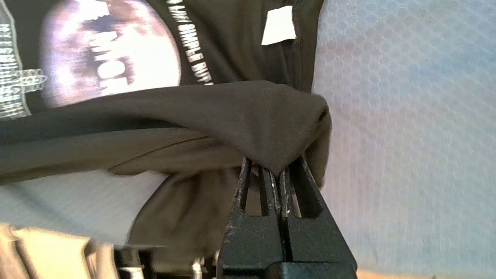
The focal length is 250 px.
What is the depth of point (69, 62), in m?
0.22
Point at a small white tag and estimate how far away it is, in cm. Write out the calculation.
Location: (278, 24)
Edge pixels: (265, 27), (293, 23)
Size in pixels = sqrt((293 - 265)**2 + (27 - 23)**2) = 28 px
Real size ~ 2.1 cm
Depth = focal length * real size / size in pixels = 250 * 2.1 / 28 = 18.8 cm
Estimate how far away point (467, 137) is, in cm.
17.7
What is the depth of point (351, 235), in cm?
21.6
